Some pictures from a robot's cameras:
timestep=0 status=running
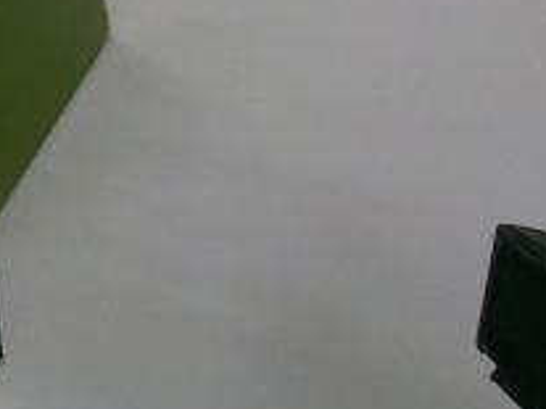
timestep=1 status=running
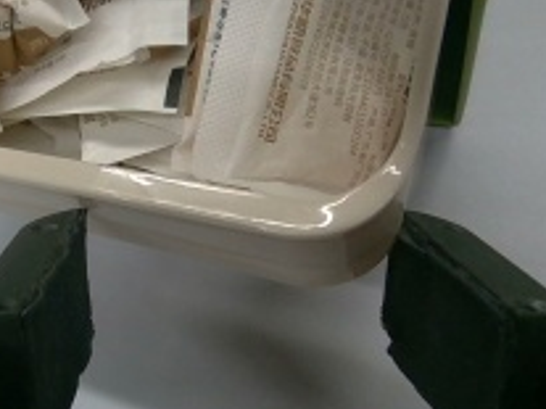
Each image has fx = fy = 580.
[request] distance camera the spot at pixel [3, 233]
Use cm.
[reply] 16.8
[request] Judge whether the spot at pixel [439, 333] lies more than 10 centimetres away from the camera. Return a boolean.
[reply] False
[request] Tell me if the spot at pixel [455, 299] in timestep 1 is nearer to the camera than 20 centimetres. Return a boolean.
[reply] True
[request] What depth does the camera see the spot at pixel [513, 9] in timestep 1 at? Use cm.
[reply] 18.8
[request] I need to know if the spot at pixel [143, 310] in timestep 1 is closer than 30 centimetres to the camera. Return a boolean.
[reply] True
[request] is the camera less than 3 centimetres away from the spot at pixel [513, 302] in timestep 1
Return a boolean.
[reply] False
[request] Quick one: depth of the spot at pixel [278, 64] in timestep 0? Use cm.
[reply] 25.7
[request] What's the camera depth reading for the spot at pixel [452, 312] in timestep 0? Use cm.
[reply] 19.4
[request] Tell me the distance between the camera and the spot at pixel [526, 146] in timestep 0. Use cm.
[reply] 23.4
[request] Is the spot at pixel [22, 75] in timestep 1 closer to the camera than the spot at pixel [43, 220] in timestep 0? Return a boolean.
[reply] True
